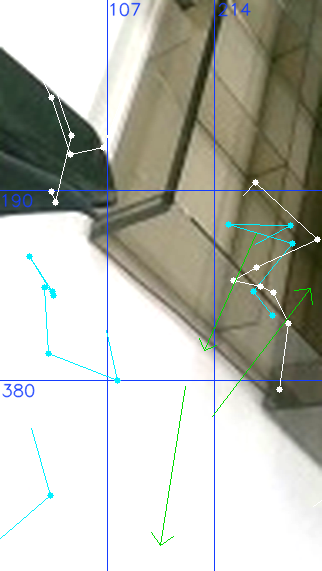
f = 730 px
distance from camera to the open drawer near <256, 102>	32.6 centimetres
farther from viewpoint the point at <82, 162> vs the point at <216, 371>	The point at <216, 371>
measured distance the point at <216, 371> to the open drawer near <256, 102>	12.7 centimetres
